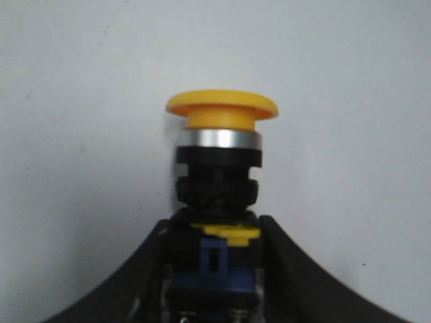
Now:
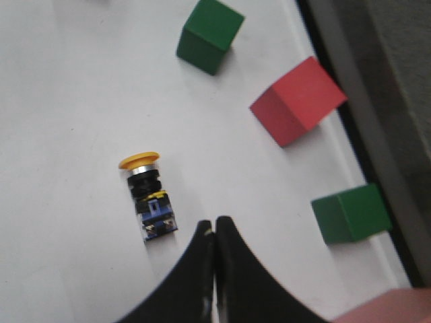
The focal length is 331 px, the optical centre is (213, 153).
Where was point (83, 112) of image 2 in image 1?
out of view
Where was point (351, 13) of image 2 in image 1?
out of view
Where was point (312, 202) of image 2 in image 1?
out of view
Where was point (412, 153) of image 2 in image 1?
out of view
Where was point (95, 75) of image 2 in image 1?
out of view
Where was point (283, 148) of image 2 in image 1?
out of view
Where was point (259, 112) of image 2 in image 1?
out of view
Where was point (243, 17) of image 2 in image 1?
out of view
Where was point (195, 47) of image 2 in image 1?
out of view
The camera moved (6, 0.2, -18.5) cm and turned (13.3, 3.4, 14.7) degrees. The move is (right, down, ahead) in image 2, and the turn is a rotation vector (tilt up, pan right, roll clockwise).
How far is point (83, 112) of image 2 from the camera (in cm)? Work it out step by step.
Match in image 1: out of view, so can't triangulate
Depth by eye ≈ 32.1 cm
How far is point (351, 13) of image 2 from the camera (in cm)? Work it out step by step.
Match in image 1: out of view, so can't triangulate
Depth by eye ≈ 34.1 cm
